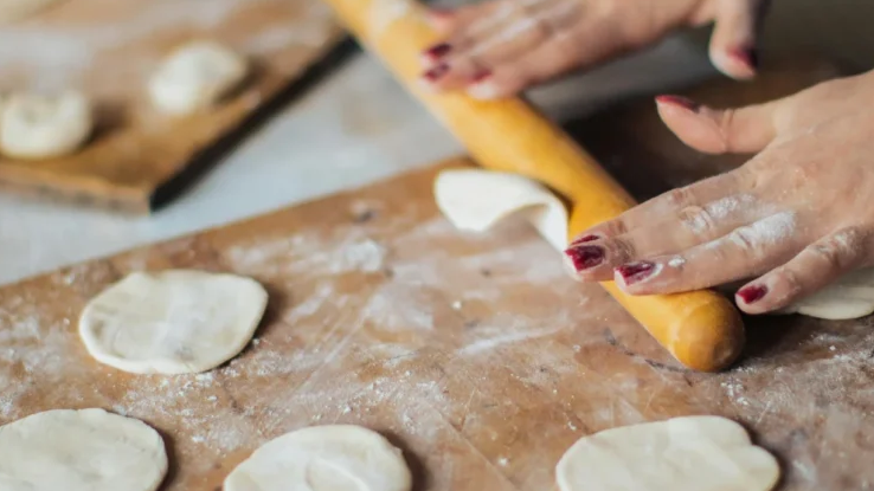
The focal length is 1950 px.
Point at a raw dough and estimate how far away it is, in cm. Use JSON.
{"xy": [664, 476], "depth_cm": 76.8}
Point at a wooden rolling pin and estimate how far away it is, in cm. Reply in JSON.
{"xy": [521, 152], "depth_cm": 91.5}
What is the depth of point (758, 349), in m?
0.830
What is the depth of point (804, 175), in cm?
82.9
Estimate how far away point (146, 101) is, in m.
1.038
